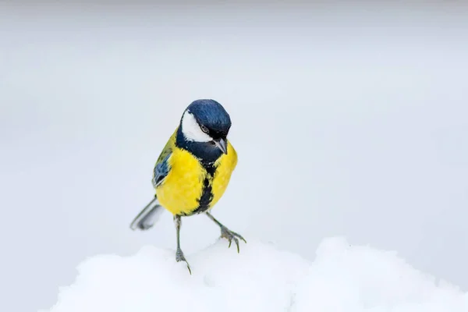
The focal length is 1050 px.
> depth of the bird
591 millimetres
